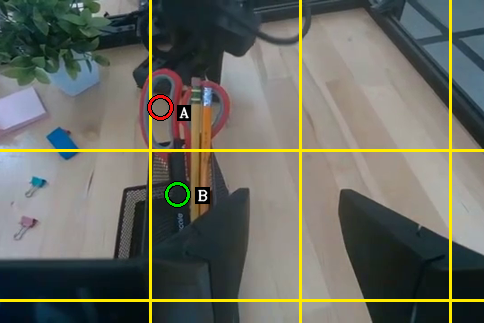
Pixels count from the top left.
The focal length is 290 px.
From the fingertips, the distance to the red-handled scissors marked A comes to 14.6in.
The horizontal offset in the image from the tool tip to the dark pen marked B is 3.4in to the left.
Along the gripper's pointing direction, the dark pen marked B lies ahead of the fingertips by 5.1in.
